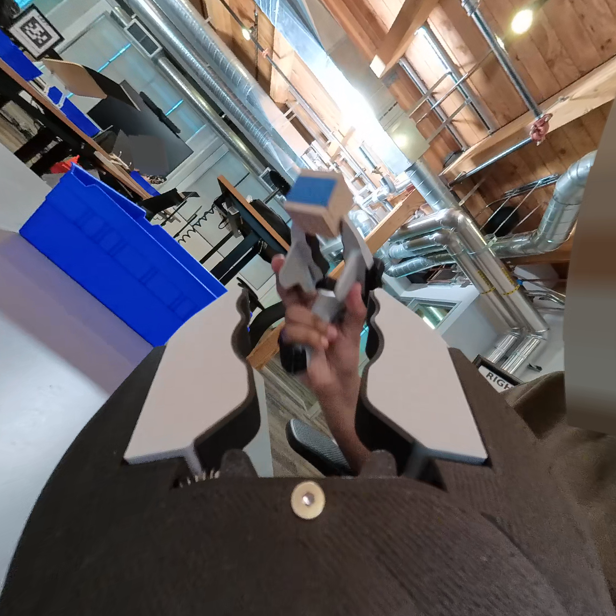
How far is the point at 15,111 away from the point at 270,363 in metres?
5.77

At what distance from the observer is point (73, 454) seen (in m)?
0.06

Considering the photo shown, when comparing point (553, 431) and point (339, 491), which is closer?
point (339, 491)

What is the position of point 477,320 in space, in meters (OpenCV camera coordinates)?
(1.951, 0.148, 3.185)

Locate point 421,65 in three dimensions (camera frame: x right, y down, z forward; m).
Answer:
(1.105, -2.333, 2.703)

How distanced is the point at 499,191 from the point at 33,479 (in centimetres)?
396.6

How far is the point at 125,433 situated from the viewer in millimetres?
66

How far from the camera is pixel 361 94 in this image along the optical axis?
2.39m

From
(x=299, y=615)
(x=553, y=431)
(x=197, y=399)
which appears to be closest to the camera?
(x=299, y=615)

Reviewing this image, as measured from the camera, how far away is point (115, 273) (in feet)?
1.14

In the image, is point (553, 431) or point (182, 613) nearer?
point (182, 613)

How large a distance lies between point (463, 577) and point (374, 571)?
0.01 metres

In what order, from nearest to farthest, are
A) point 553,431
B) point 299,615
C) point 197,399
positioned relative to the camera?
1. point 299,615
2. point 197,399
3. point 553,431

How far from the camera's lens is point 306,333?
28.1cm

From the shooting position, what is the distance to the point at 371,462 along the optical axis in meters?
0.06

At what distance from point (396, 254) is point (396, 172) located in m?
1.49

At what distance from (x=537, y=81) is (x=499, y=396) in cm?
320.1

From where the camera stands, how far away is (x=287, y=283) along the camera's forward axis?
28.1 centimetres

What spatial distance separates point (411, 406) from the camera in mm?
71

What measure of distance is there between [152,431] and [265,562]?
39mm

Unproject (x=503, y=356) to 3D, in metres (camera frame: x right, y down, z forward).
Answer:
(2.104, 0.521, 2.976)

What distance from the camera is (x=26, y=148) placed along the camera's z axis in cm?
235.6

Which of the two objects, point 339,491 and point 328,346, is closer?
point 339,491
